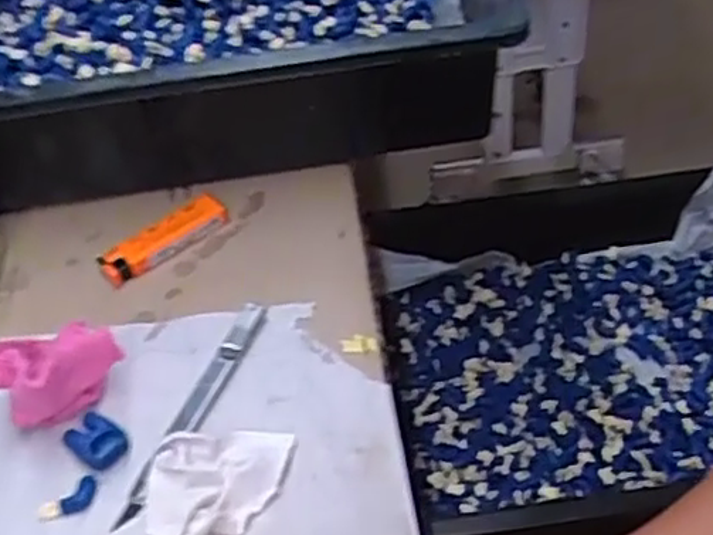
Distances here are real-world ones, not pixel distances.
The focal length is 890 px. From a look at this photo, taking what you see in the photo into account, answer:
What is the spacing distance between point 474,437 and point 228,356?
285mm

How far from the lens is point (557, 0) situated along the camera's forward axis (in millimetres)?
1239

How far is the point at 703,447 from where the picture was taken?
25.21 inches

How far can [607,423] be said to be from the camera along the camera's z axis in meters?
0.674

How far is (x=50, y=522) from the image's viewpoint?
426 millimetres

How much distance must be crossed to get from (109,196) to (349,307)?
18.9 centimetres

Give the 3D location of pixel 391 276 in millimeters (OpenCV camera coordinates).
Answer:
(30, 7, 754)

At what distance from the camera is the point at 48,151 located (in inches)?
21.40

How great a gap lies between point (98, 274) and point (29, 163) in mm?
81

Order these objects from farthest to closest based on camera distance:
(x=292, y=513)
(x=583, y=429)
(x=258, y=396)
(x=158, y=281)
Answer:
1. (x=583, y=429)
2. (x=158, y=281)
3. (x=258, y=396)
4. (x=292, y=513)

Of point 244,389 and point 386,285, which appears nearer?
point 244,389

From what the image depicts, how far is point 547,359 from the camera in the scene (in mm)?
739

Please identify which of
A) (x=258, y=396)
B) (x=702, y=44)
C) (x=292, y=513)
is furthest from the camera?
(x=702, y=44)

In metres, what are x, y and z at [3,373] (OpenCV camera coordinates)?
(-0.174, 0.053, 0.446)

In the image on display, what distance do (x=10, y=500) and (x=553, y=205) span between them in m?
0.497

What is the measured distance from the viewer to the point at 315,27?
659mm

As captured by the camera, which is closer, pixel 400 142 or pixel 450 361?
pixel 400 142

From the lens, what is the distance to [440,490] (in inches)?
26.01

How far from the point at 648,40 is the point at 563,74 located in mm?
217

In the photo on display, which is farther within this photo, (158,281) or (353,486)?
(158,281)

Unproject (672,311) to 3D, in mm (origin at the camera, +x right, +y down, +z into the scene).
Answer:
(272, 38, 752)

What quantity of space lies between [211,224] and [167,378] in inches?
4.28

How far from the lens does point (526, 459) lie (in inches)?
26.33
